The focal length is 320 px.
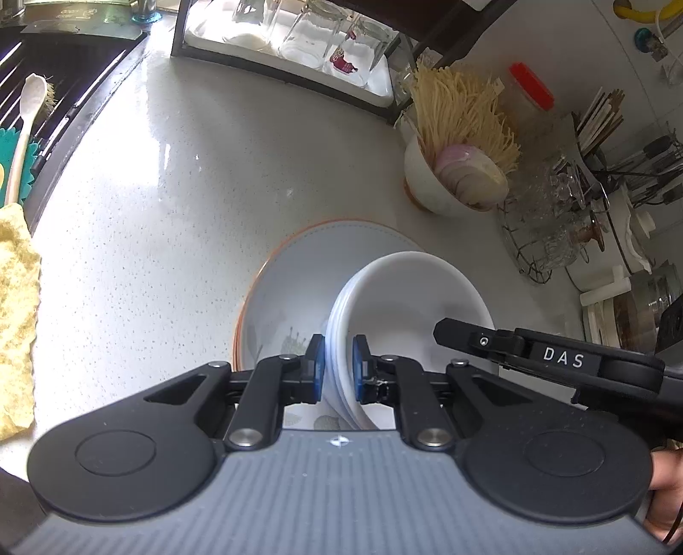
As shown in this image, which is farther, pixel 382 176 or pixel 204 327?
pixel 382 176

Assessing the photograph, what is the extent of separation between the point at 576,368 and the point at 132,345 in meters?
0.255

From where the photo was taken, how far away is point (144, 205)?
21.0cm

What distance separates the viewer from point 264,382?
84 millimetres

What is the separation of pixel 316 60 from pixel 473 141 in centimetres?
21.8

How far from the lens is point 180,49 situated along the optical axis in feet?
0.850

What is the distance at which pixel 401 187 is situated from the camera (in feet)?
1.150

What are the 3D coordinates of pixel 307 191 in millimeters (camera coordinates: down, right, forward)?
(-71, -31, 287)

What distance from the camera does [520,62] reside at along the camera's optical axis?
0.374 meters

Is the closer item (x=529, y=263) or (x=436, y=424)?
(x=436, y=424)

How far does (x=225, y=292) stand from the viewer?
221 mm

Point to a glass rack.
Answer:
[298, 38]

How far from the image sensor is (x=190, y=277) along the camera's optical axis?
0.694 feet

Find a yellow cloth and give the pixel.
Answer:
[15, 316]

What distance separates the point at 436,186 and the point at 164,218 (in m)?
0.237

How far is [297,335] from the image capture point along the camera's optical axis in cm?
20.7

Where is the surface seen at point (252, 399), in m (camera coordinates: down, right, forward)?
(0.033, -0.022, 0.074)

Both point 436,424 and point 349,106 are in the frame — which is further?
point 349,106

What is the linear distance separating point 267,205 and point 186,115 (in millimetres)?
124
